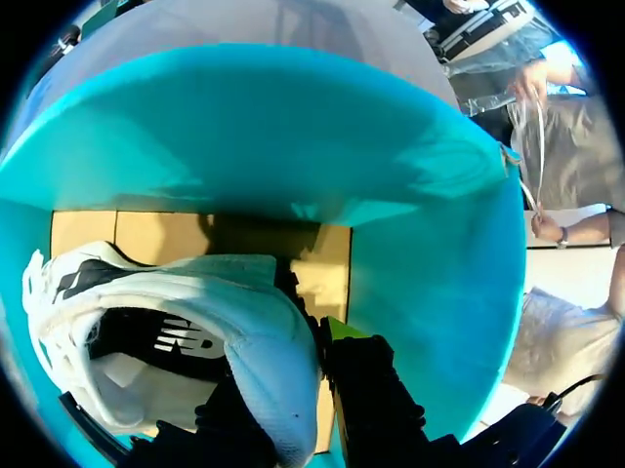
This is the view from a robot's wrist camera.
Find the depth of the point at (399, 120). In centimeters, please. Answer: About 3.6 cm.
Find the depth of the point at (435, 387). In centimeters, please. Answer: About 6.3 cm.
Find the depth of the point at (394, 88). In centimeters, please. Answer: About 2.8 cm.
